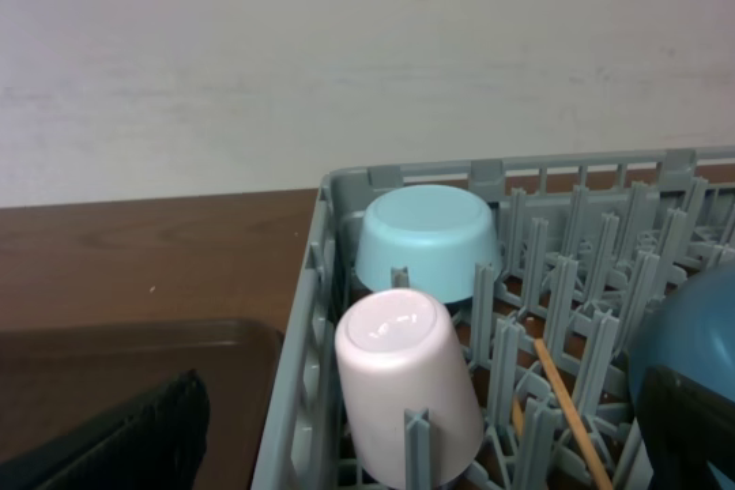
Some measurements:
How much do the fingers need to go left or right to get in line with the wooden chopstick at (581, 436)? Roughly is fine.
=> 0.10 meters right.
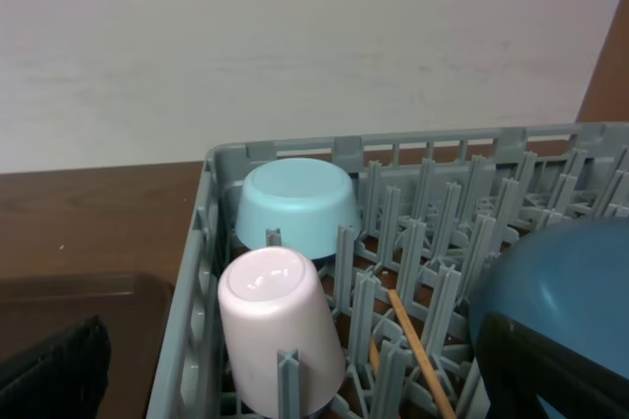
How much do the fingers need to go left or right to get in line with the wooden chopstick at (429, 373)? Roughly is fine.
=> 0.10 meters right.
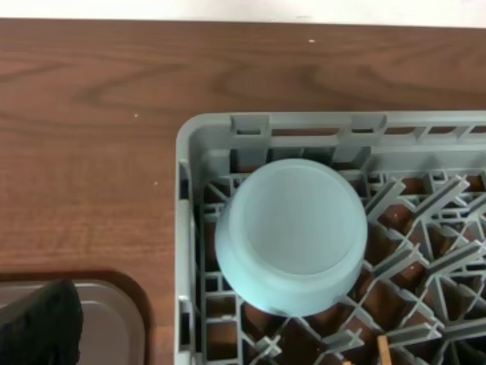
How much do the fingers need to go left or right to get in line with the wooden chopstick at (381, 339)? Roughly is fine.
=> 0.08 meters right.
